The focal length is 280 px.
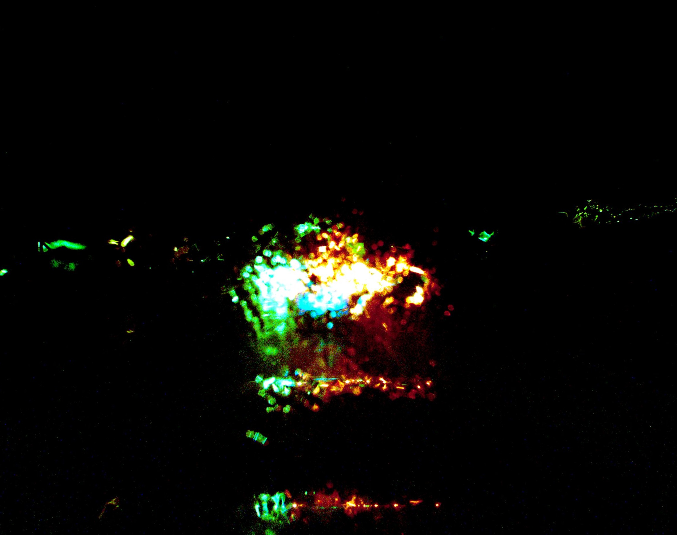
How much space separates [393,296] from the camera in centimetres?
1203

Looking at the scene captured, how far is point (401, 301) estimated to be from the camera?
11.9 m

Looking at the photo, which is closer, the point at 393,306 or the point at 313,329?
the point at 313,329

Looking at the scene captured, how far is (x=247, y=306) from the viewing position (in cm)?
1192

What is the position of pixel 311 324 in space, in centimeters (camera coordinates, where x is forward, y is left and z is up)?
(772, 73, -154)

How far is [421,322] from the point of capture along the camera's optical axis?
26.2 ft

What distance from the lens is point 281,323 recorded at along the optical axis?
25.9 feet

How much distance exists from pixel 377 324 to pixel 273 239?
11616mm

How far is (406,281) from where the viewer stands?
39.2 ft

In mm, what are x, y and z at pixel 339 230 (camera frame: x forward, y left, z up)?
(52283, -246, 6733)

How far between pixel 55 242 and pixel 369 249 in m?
38.6

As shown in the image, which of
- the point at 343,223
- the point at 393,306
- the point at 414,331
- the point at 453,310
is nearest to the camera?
the point at 414,331

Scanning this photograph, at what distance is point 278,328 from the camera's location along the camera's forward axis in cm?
781

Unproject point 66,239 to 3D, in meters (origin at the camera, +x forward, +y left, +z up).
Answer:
(26.62, 25.99, 2.69)

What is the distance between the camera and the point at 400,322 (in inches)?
314

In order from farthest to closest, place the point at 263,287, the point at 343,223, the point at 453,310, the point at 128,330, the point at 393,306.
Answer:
the point at 343,223, the point at 263,287, the point at 393,306, the point at 453,310, the point at 128,330

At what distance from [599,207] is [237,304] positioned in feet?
69.9

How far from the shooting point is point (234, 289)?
21993 mm

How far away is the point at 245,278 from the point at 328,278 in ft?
85.8

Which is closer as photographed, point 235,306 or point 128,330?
point 128,330

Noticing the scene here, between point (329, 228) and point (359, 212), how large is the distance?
20.2 ft

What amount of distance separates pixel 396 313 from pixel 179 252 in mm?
15646

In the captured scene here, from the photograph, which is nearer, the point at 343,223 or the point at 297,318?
the point at 297,318
